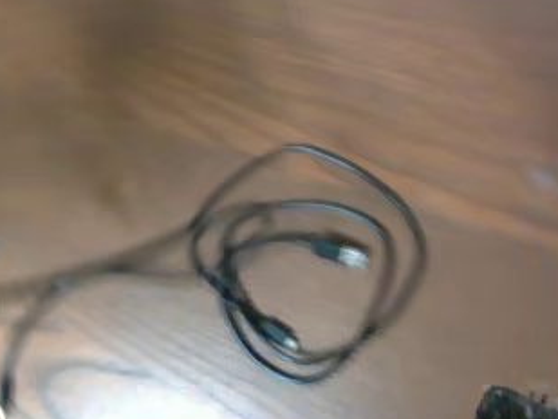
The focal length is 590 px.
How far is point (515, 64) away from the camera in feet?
1.414

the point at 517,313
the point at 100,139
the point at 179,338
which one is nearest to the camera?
the point at 517,313

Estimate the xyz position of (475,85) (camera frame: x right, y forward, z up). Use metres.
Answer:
(0.128, 0.432, 0.082)

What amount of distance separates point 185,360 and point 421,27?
11.43 inches

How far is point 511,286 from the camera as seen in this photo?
1.306 feet

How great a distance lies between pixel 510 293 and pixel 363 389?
10.8 centimetres

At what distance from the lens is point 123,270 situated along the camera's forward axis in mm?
442

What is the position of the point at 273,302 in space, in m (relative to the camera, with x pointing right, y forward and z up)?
(-0.005, 0.419, -0.066)

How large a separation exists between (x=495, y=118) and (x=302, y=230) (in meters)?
0.144

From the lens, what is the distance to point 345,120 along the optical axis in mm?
441

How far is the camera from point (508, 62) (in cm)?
43.2

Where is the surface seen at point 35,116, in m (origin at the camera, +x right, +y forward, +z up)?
(-0.213, 0.488, 0.082)

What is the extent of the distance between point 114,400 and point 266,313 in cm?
13.2

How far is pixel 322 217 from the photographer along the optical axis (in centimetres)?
42.7

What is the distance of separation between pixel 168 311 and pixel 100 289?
6.0 cm

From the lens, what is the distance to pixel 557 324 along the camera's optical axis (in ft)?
1.277

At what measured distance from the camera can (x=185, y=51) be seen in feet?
1.565

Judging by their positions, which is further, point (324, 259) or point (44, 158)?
point (44, 158)

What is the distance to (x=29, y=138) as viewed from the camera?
0.484 meters

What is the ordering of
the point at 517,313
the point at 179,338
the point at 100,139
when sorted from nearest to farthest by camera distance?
the point at 517,313, the point at 179,338, the point at 100,139

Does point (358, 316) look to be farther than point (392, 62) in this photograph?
No

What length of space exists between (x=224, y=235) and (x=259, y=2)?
18.7 centimetres

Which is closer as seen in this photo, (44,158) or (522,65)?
(522,65)
